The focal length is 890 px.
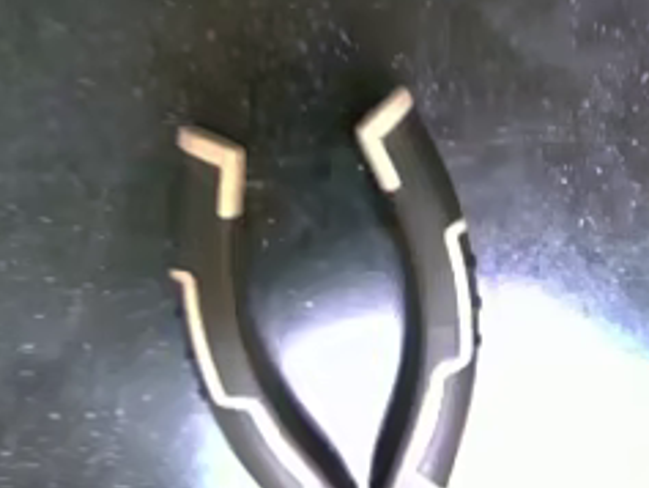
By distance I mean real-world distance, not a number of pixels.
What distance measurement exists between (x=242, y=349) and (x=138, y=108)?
0.052m

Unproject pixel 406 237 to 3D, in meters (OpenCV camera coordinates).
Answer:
(0.017, -0.001, 0.181)

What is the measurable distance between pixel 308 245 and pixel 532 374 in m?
0.055

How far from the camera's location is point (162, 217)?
179mm

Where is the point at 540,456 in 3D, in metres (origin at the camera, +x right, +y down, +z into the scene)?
(0.047, 0.046, 0.189)

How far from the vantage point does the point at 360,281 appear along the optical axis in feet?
0.599

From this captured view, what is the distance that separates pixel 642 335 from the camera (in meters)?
0.186

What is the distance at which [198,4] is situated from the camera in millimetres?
174

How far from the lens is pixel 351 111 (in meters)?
0.178

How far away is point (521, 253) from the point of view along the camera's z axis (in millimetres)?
183

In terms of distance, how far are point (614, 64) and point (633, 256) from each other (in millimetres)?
39

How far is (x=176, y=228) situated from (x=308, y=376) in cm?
4.1

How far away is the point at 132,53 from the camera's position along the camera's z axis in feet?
0.573

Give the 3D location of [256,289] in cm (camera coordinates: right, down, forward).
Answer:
(-1.4, 0.9, 18.2)

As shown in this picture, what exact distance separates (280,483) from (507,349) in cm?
5.6

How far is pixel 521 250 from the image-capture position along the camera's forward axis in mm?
183

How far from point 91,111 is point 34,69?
1.3cm

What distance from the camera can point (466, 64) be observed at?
177 millimetres
